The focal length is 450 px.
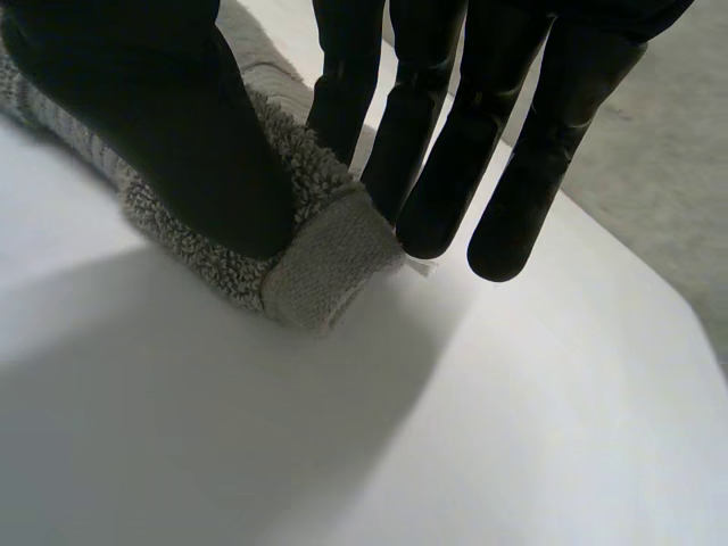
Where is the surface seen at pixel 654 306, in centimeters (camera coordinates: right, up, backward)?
(31.2, -4.0, -47.1)

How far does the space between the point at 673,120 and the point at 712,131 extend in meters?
0.041

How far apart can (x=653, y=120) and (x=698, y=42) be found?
8.5 cm

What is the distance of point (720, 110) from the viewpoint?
498 mm

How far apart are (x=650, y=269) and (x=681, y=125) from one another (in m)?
0.175

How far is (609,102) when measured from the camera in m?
0.542

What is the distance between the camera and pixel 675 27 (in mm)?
494

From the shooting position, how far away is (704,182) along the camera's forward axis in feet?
1.722

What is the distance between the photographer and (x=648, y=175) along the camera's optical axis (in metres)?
0.548

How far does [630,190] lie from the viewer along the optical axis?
0.562m

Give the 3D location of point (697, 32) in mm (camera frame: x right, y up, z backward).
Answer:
(370, 259, -487)

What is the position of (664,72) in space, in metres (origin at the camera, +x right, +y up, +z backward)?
(0.350, 0.226, -0.509)

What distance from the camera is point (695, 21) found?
48.4 cm

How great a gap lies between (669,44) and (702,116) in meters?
0.089

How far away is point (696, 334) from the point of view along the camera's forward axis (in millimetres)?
473

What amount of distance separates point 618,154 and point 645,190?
0.057 metres

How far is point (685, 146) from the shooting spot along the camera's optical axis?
0.523 metres
